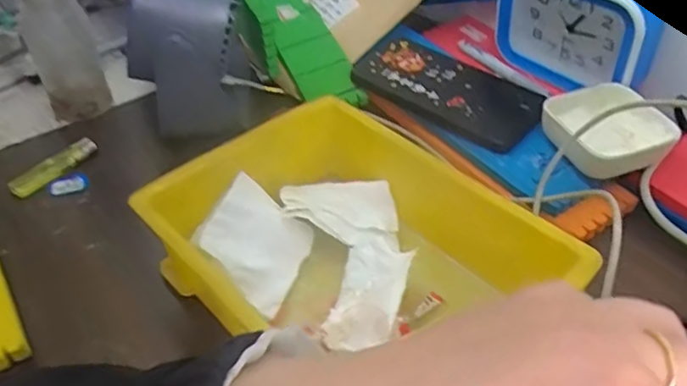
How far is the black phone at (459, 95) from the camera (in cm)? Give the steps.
Edge pixels: (364, 56), (532, 129)
Real size across the line of sight: about 16.9 cm
Apparent size = sqrt((532 - 364)^2 + (129 - 56)^2) = 183 px
Focal length: about 590 px
Depth = focal length * real size / apparent size = 590 * 16.9 / 183 = 54.5 cm
